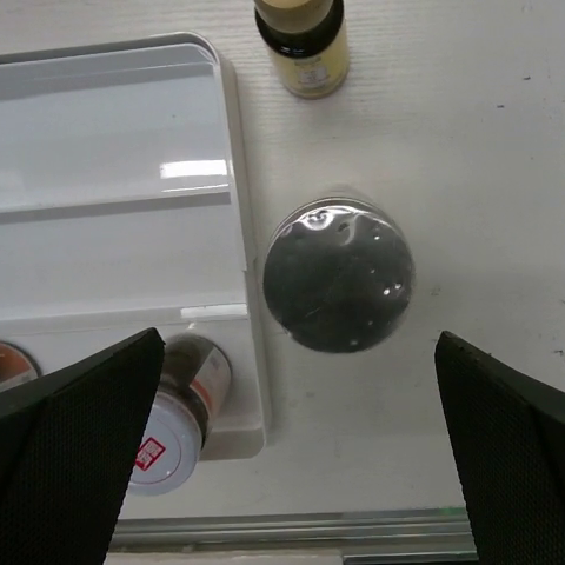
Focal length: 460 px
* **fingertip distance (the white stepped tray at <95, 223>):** 22.6 cm.
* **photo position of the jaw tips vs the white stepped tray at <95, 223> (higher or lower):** Lower.
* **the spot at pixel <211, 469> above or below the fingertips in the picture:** Below.
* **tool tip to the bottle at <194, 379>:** 15.1 cm.
